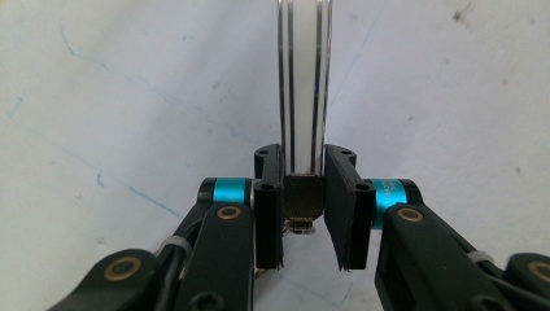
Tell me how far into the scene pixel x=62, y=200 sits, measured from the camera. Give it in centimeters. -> Approx. 15.4 centimeters
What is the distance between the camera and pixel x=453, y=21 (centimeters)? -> Approx. 15.6 centimeters
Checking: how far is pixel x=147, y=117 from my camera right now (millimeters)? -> Approx. 157 millimeters
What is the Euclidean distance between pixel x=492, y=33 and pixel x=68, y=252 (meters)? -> Approx. 0.260 meters
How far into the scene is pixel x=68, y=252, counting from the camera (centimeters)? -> Approx. 15.0 centimeters
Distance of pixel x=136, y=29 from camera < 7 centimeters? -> No
